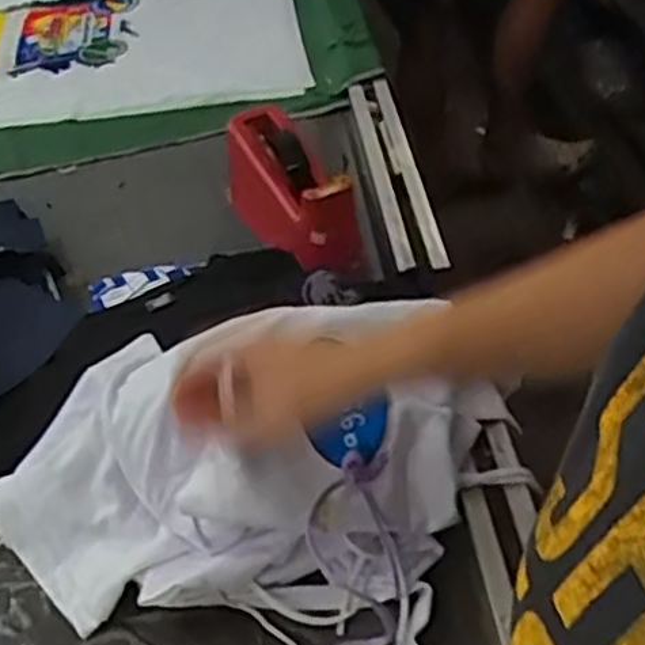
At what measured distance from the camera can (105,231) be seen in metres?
1.030

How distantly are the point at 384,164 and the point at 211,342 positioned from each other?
46.3 centimetres

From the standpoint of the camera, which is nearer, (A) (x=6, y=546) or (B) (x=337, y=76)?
(A) (x=6, y=546)

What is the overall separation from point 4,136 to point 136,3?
432 mm

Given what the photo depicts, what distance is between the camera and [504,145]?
2258 mm

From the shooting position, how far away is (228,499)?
0.573 meters

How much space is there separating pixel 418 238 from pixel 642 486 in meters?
0.673

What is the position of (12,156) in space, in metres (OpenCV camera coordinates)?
(-0.389, -0.208, 1.072)

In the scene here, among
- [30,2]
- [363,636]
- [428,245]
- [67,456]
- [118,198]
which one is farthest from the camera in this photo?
[30,2]

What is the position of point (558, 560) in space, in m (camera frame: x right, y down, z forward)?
(0.084, 0.084, 0.307)

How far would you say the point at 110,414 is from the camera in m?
0.644

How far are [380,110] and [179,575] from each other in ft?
2.284

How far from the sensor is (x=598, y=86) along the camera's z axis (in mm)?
2484

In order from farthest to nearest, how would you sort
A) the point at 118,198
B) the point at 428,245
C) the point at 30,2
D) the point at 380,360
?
1. the point at 30,2
2. the point at 118,198
3. the point at 428,245
4. the point at 380,360

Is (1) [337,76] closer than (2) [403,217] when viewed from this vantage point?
No

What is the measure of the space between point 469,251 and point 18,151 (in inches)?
49.94

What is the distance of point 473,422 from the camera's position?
0.680 meters

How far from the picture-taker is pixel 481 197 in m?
2.214

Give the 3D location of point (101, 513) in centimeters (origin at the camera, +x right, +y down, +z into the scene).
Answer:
(-16.4, 14.2, 63.7)

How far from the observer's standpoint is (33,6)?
148.6 cm

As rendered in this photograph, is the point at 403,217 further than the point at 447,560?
Yes

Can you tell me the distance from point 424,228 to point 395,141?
0.194 m

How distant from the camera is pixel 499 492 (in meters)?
0.647
